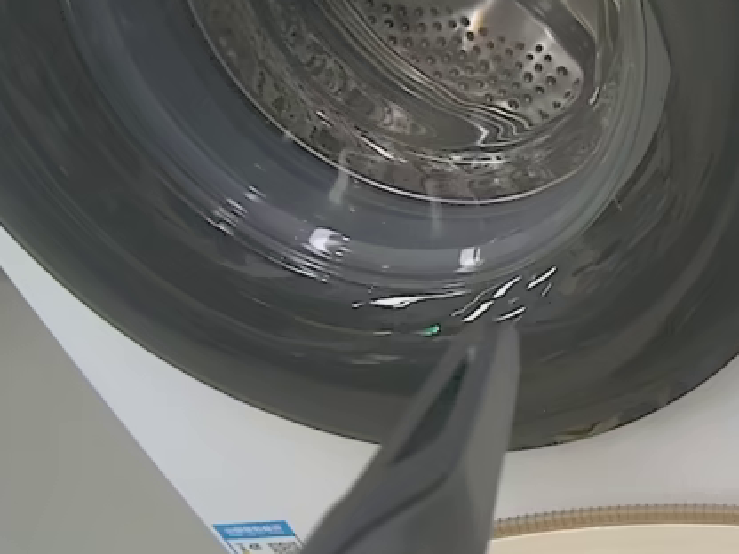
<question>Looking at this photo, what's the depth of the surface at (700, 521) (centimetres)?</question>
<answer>51.2 cm, roughly.</answer>
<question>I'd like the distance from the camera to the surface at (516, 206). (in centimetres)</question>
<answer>Maybe 50.9 cm.</answer>
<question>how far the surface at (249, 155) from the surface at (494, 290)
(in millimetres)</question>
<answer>About 168 mm apart.</answer>
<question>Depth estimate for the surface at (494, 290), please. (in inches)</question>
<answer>19.6 in.</answer>
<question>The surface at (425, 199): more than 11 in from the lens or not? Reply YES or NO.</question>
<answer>YES.</answer>
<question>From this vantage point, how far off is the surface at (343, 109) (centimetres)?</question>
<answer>52.6 cm, roughly.</answer>
